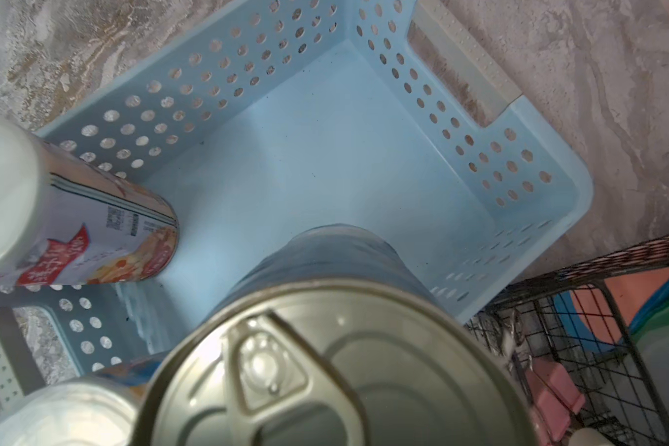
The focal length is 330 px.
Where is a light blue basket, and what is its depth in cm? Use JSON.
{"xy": [287, 122], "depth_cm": 27.4}
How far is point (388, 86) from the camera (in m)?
0.278
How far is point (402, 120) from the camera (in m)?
0.273
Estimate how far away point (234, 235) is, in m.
0.256
